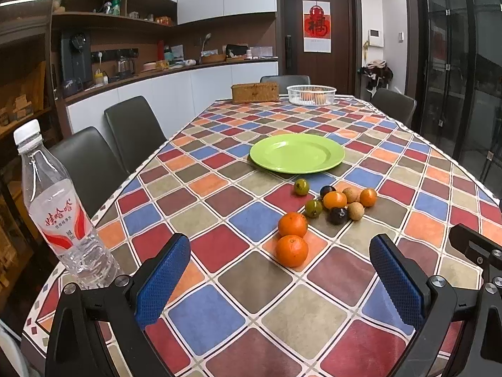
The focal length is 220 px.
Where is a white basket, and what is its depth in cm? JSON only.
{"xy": [311, 94], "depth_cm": 98.0}
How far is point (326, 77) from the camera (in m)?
2.491
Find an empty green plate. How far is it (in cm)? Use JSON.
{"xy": [297, 153], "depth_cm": 53.5}
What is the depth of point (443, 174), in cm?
43.7
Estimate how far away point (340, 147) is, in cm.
52.2
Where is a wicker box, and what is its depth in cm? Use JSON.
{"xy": [255, 92], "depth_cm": 111.7}
